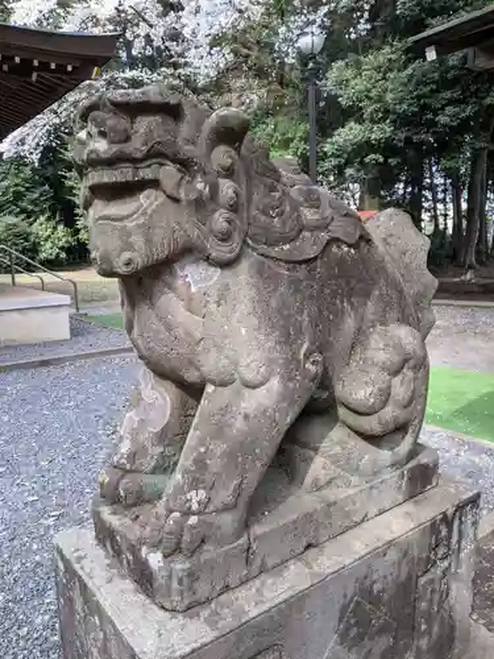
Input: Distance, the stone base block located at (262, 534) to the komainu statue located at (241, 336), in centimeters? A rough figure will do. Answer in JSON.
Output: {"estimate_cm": 33}
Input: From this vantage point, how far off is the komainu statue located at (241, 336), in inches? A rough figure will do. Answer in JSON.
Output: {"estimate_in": 53}
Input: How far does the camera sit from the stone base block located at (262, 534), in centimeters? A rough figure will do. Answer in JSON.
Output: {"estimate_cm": 139}
